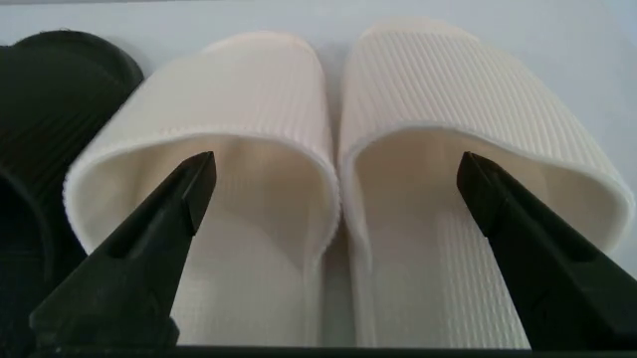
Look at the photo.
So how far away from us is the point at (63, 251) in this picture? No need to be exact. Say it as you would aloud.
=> Twelve centimetres
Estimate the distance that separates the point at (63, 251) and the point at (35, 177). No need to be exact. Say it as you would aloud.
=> Three centimetres
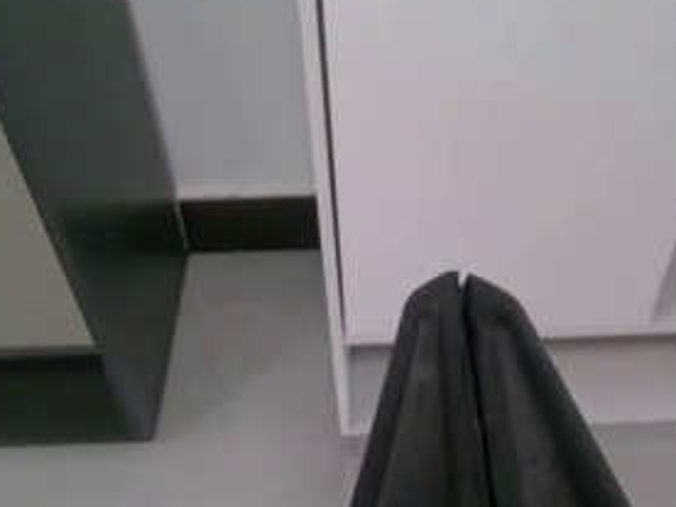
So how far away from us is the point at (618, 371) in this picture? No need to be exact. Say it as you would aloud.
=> Sixty centimetres
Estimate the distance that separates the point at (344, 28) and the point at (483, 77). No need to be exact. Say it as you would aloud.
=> Eight centimetres
